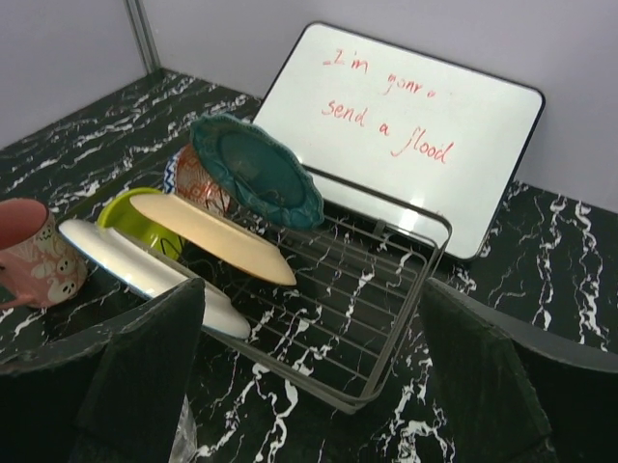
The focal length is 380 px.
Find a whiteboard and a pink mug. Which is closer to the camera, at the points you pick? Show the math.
Whiteboard: at (406, 126), depth ≈ 59.4 cm
Pink mug: at (34, 251), depth ≈ 41.5 cm
Depths: 41.5 < 59.4
Closer to the camera: pink mug
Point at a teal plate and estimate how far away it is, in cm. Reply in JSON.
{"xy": [256, 169], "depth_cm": 50.4}
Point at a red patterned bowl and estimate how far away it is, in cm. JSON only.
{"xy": [188, 177], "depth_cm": 51.5}
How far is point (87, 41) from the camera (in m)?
0.789
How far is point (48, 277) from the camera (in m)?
0.446
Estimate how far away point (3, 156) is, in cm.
68.8
